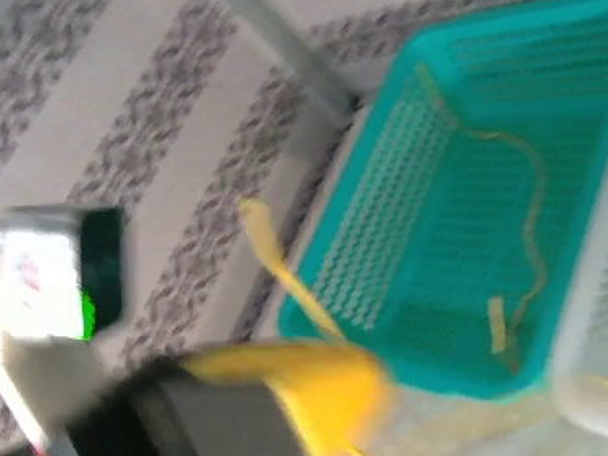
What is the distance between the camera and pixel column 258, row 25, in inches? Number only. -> 31.9
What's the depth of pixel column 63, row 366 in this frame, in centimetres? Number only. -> 21.6
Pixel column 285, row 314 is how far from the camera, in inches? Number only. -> 22.6
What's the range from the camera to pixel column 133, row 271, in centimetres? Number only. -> 73.8
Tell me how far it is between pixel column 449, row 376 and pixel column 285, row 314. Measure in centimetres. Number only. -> 18.9
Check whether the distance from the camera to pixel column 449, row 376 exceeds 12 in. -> Yes.
